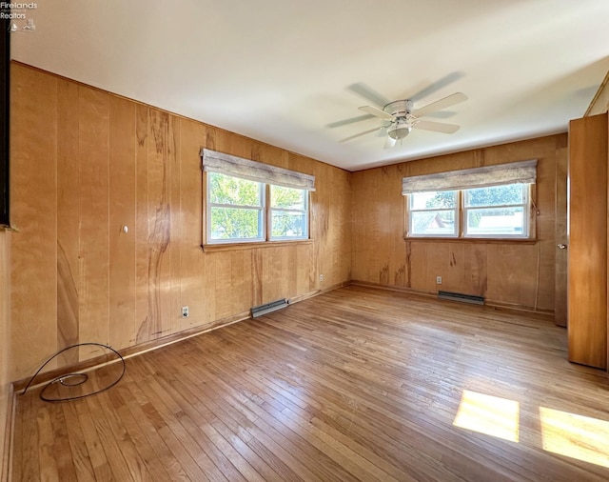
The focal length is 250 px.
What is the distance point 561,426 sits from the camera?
161 centimetres

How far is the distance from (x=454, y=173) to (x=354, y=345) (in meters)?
3.41

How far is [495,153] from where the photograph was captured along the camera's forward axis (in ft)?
13.2

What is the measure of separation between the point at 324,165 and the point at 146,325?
154 inches

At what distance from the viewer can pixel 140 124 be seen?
8.45ft

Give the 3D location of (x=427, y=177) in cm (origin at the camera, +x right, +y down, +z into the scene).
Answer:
(223, -115, 461)

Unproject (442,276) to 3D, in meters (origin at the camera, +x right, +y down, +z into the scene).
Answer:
(2.47, 0.64, 4.57)

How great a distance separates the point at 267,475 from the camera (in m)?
1.30

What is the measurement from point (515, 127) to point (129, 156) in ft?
14.9

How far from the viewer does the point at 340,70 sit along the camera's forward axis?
2062 mm

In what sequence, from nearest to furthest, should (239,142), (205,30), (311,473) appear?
(311,473), (205,30), (239,142)

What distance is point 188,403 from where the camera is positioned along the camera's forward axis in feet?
6.06

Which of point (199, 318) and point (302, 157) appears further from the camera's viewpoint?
point (302, 157)

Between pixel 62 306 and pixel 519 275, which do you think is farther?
pixel 519 275

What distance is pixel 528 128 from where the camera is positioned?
331cm

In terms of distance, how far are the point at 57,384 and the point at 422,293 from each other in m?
5.04

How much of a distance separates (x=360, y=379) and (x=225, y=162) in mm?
2843

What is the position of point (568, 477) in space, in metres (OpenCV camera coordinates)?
(1.33, 1.19, 1.28)

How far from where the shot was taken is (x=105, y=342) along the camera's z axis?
2383 millimetres

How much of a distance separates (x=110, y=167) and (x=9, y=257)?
1027mm

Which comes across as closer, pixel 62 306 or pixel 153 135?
pixel 62 306

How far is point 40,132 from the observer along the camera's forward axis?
2035 mm

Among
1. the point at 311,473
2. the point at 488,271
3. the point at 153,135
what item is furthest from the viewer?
the point at 488,271
